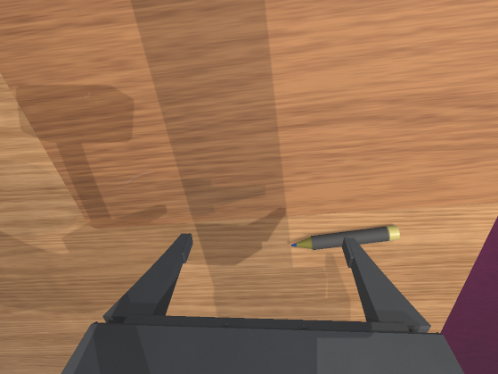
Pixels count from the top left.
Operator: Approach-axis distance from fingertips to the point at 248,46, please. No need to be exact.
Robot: 80 millimetres
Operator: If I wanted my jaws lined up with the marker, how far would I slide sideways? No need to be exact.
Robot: right by 88 millimetres
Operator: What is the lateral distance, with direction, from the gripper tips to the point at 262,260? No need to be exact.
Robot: left by 6 millimetres
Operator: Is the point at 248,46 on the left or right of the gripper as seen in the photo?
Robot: left
